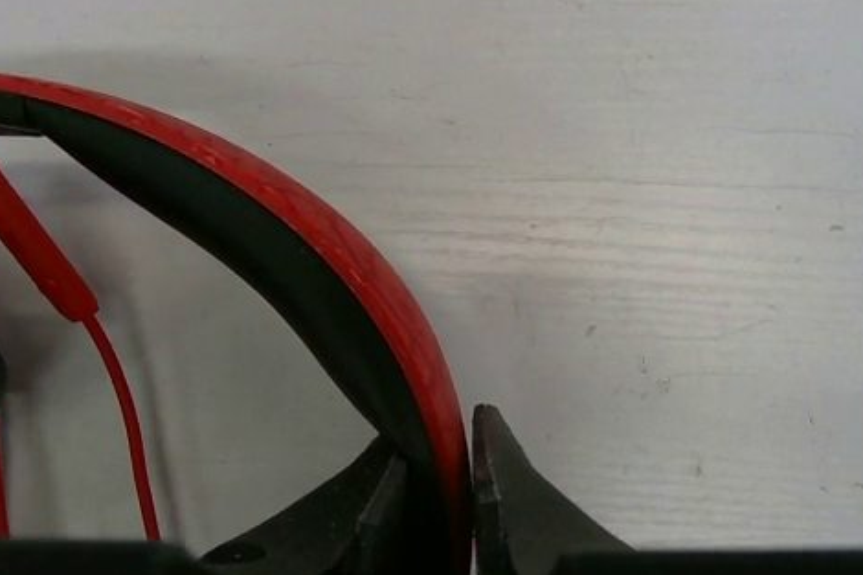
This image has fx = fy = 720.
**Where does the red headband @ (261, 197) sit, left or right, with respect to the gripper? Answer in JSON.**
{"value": "left"}

